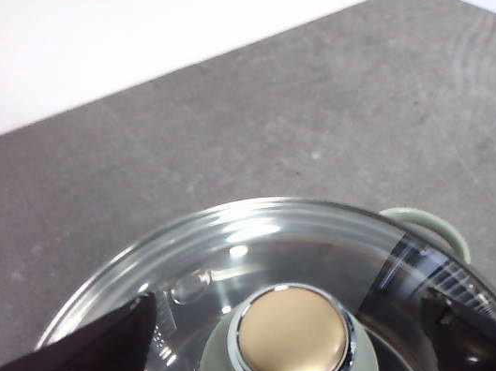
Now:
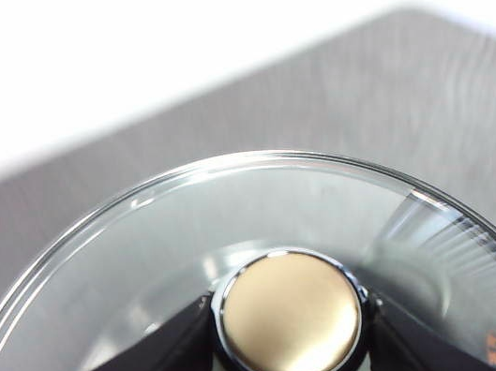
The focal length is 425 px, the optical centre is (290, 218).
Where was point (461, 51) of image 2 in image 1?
[470, 29]
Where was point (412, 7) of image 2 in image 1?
out of view
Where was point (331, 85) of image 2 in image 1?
[335, 58]
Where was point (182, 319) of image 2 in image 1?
on the gripper
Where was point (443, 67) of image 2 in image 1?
[450, 44]
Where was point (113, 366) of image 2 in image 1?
on the gripper
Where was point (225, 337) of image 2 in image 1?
moved
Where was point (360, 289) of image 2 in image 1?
moved
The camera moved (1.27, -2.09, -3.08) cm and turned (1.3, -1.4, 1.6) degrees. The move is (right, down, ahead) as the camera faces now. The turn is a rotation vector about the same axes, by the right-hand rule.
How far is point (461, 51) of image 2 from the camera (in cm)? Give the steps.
In image 1: (470, 29)
Lens distortion: small
Without the rotation = (470, 29) rotated by (-1.3, 1.4, -1.6) degrees = (475, 33)
Shift in y = 33 - 51 = -18 px
Pixels from centre = 33 - 218 = -185 px
Depth = (focal length * move down - pixels from centre * move ahead) / shift = (425 * (-2.09) - (-185) * (-3.08)) / (-18) = (-888.25 - 569.8) / (-18) = -1458.05 / (-18) = 81.0 cm
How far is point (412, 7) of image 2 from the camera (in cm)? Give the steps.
In image 1: out of view, so can't triangulate
Estimated depth ~ 94.7 cm
